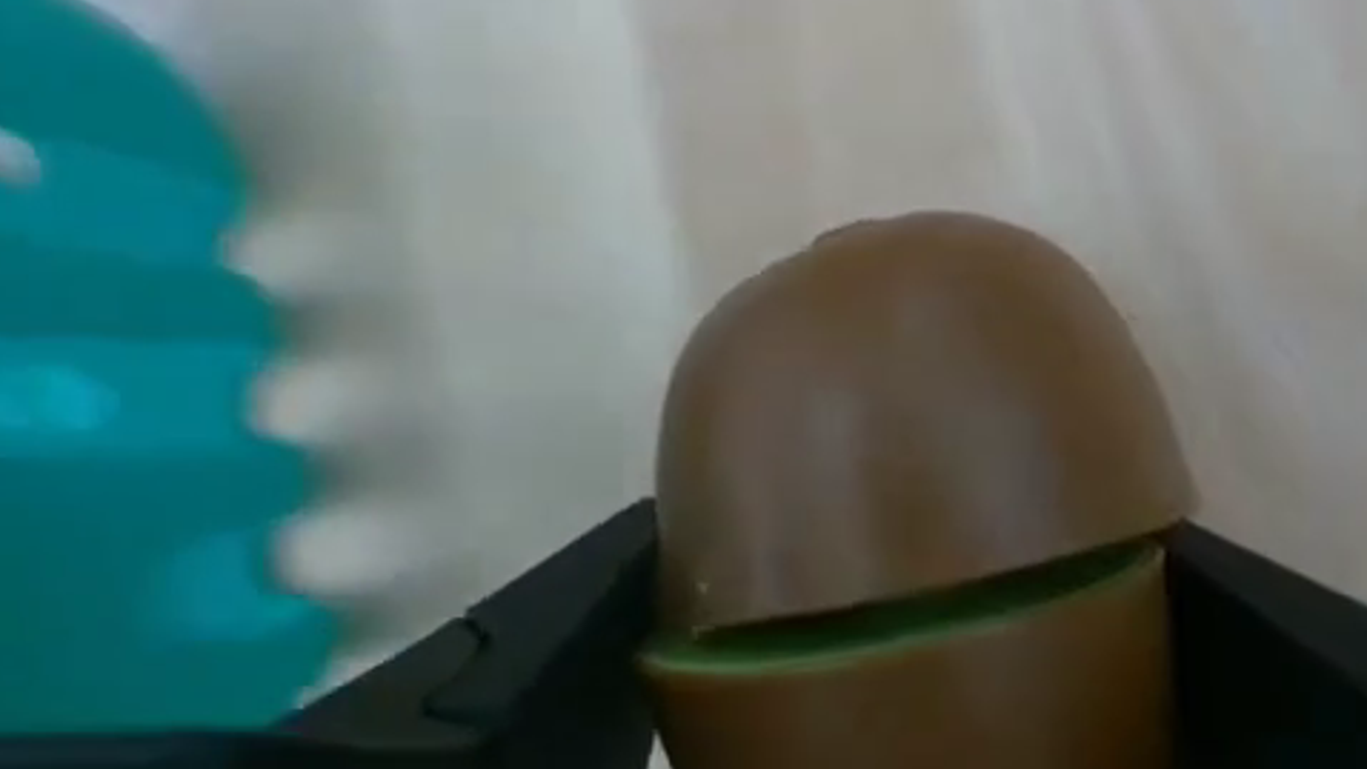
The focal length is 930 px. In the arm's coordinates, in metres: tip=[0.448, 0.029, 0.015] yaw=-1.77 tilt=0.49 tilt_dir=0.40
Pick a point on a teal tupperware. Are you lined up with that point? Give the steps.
Teal tupperware: at (98, 493)
Spot straight below the gripper: (898, 547)
Gap right in the image ≈ -0.098 m
Gap up in the image ≈ 0.007 m
Image right, in the arm's axes = (cos(yaw), sin(yaw)) = (cos(-1.77), sin(-1.77)) = (-0.198, -0.980)
Image up, in the arm's axes = (-sin(yaw), cos(yaw)) = (0.980, -0.198)
Move = gap right · image right + gap up · image up = -0.098 · (-0.198, -0.980) + 0.007 · (0.980, -0.198) = (0.026, 0.095) m
Target = tip + move = (0.448, 0.029) + (0.026, 0.095) = (0.474, 0.124) m
Length of the move = √(0.026² + 0.095²) = 0.098 m
Lined up (within 0.02 m)? 0.098 ≥ 0.02, so no
